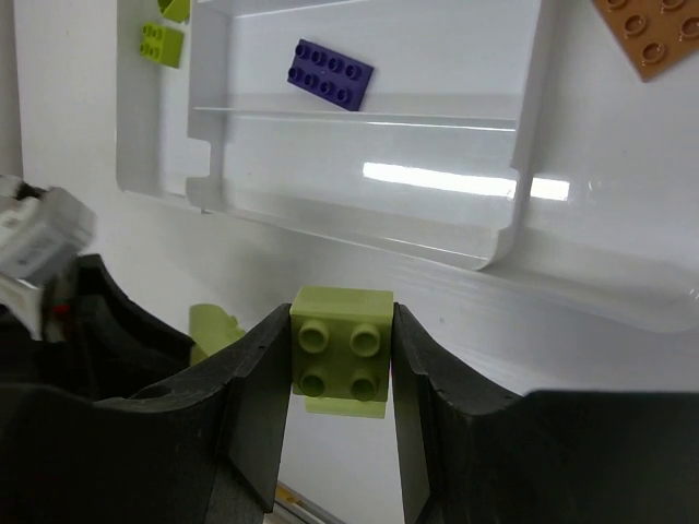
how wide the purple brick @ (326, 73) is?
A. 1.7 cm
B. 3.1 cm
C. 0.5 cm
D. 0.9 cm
B.

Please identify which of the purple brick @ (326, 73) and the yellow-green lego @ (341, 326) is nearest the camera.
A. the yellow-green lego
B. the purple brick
A.

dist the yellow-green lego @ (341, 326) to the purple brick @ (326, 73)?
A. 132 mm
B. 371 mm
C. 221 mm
C.

